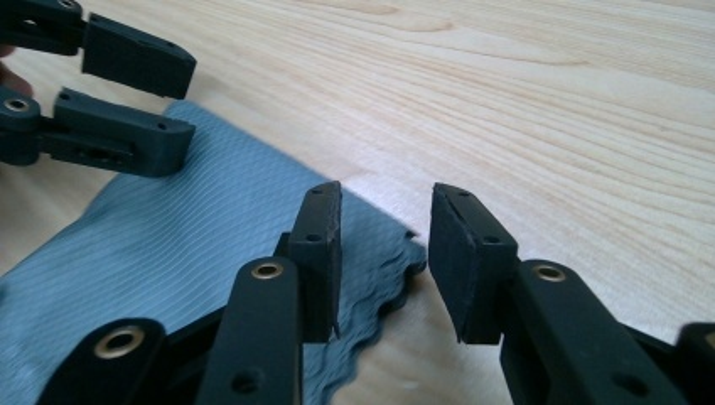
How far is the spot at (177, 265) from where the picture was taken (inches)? 4.7
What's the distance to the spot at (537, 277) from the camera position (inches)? 2.6
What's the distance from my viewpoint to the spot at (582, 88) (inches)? 6.0
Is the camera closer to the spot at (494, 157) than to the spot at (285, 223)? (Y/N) N
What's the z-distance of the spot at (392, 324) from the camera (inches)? 4.4
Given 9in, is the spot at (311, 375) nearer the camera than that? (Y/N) Y
